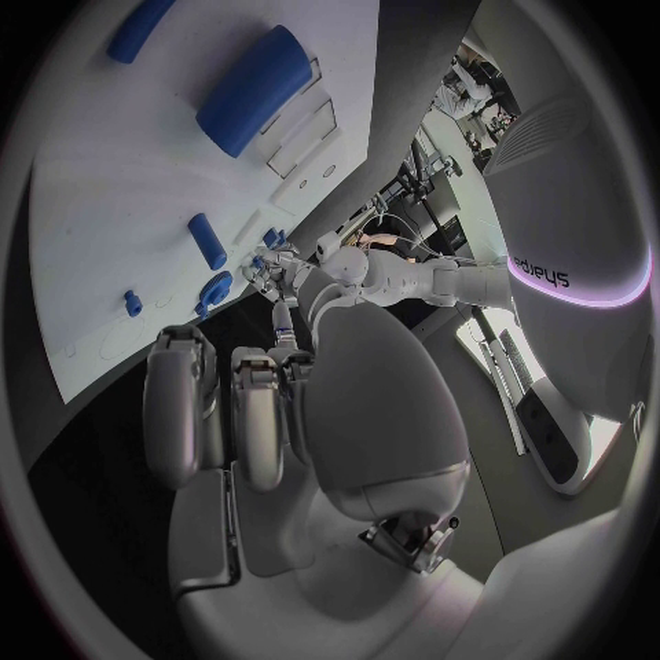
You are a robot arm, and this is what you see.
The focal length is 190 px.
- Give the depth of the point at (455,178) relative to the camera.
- Its depth is about 205.3 cm.
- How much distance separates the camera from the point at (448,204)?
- The depth is 117.6 cm.
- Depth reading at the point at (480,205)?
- I'd estimate 202.6 cm.
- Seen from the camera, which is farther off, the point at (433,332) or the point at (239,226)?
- Probably the point at (433,332).
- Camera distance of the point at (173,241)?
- Looks like 11.3 cm.
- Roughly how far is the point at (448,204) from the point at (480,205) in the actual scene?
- approx 179.7 cm
